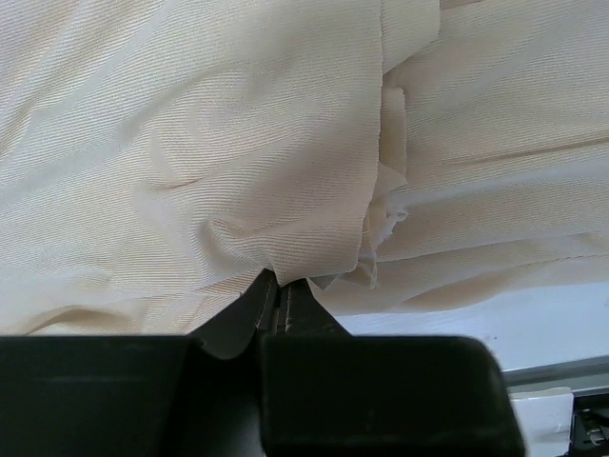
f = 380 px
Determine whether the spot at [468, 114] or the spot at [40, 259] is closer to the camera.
the spot at [468, 114]
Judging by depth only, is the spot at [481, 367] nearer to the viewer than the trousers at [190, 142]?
yes
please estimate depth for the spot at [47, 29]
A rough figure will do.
136 mm
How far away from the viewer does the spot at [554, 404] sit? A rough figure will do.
283 mm
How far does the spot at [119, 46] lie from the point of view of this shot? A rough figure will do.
135 mm
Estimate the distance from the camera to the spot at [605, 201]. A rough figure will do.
173 mm
